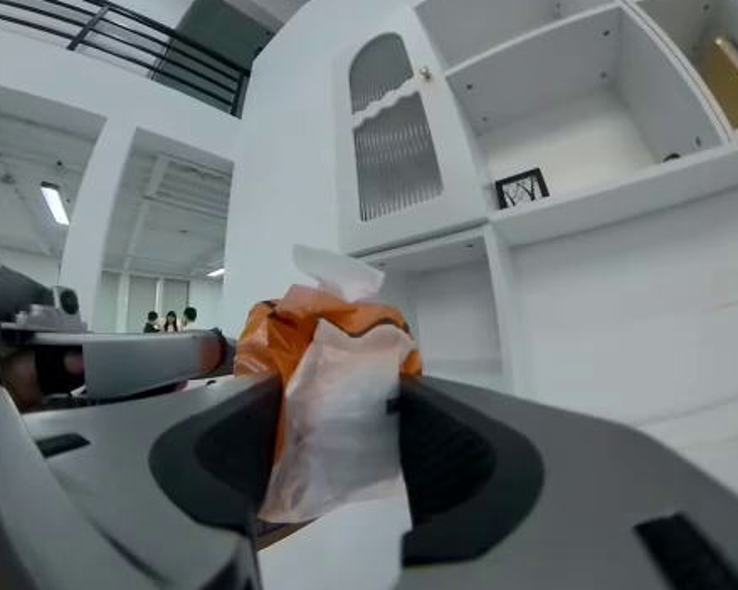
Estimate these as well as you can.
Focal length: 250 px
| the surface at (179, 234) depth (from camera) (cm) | 313.3 |
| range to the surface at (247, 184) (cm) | 139.1 |
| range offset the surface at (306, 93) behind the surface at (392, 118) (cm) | 61.5 |
